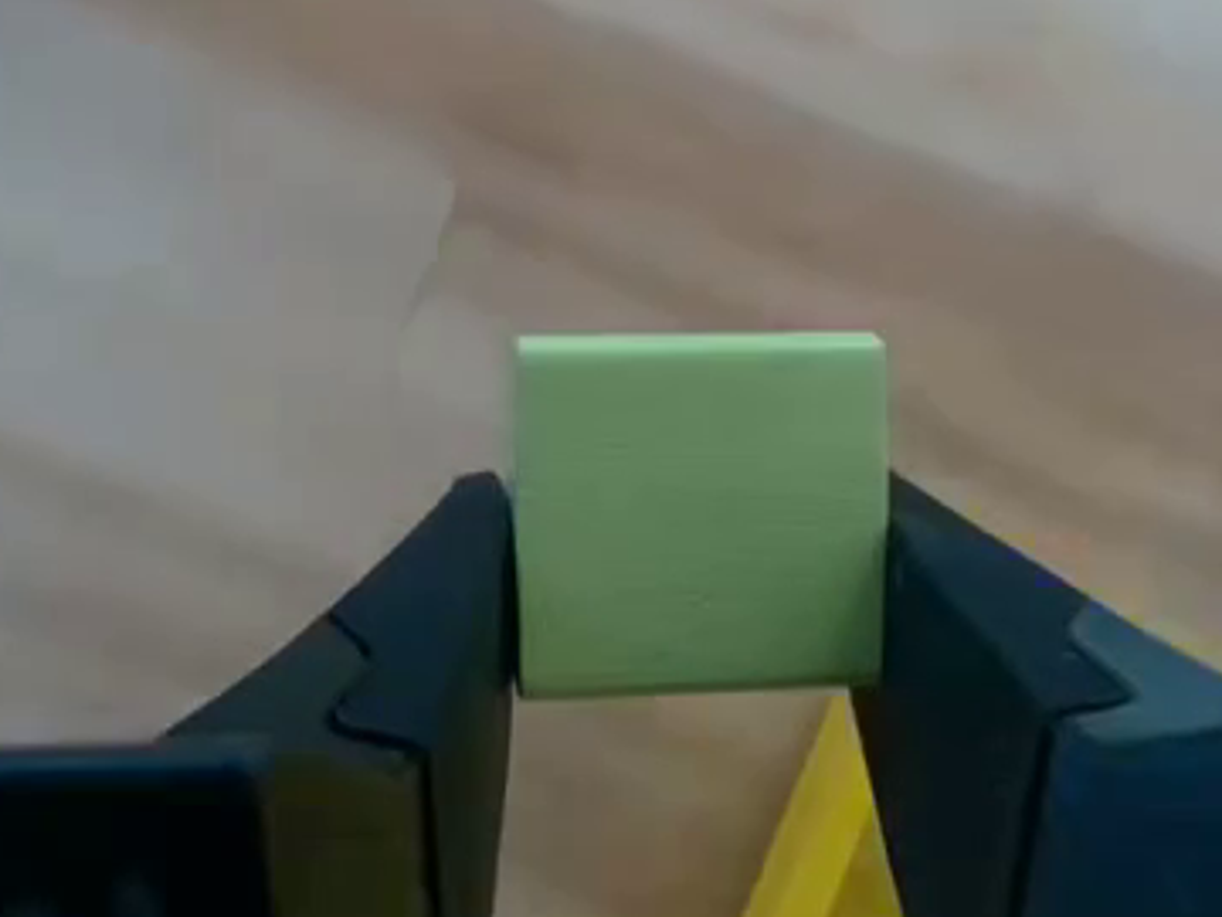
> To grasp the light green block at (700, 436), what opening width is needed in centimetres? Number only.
3.1
